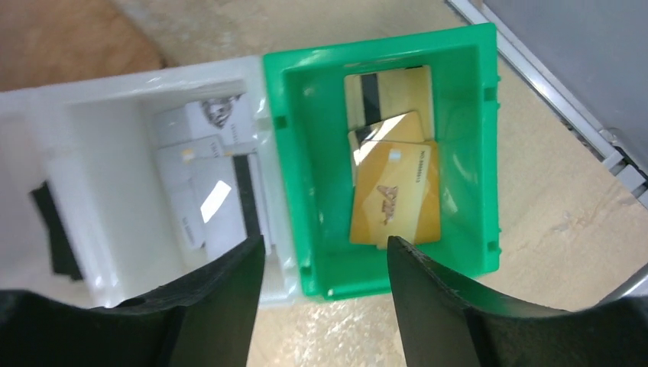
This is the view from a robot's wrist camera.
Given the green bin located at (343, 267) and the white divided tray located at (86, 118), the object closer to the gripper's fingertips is the green bin.
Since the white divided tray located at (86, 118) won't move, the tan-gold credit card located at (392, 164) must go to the left in the image to meet it.
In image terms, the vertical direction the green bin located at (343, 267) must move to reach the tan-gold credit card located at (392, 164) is up.
